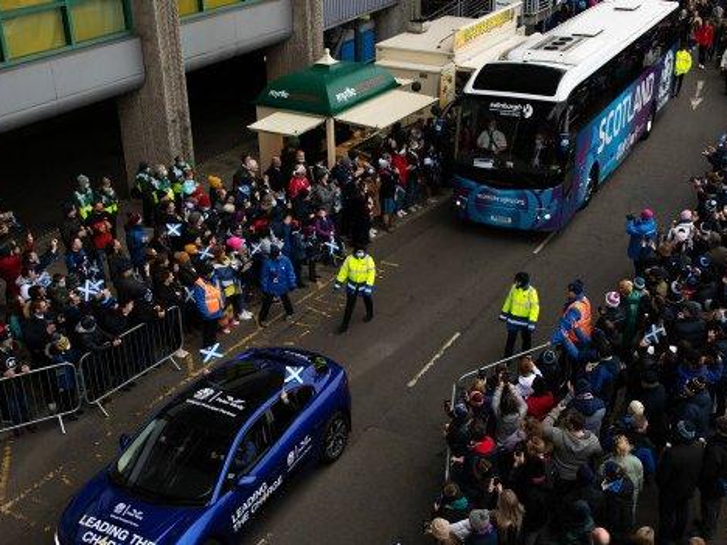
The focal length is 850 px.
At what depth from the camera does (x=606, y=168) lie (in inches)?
745

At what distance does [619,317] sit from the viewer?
10.9 meters

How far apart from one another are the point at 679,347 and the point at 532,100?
22.3 feet

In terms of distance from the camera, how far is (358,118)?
18.4m

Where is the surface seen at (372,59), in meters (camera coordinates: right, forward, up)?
(0.28, 27.74, 6.92)

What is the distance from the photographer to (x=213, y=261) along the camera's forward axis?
1327 centimetres

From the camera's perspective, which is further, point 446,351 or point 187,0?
point 187,0

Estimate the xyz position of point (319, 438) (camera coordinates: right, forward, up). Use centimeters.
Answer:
(-52, 1004, -195)

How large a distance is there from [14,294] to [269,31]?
10.8 meters

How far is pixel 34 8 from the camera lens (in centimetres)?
1569

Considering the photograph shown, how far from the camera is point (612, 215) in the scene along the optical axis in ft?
59.2

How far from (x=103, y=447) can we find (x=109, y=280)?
512cm

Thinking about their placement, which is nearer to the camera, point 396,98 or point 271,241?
point 271,241

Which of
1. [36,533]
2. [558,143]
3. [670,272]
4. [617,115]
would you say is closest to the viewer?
[36,533]

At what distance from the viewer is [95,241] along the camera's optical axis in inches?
576

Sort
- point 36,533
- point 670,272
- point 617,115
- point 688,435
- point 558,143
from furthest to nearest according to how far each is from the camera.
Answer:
point 617,115
point 558,143
point 670,272
point 36,533
point 688,435

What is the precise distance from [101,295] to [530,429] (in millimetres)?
6421

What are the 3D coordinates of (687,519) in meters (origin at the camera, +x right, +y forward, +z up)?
(3.40, 8.84, -2.59)

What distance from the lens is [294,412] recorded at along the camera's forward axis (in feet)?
31.3

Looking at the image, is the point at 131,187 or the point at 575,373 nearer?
the point at 575,373

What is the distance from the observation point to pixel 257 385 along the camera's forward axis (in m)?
9.55

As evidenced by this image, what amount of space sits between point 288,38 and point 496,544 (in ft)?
57.7

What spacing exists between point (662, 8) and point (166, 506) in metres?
19.8
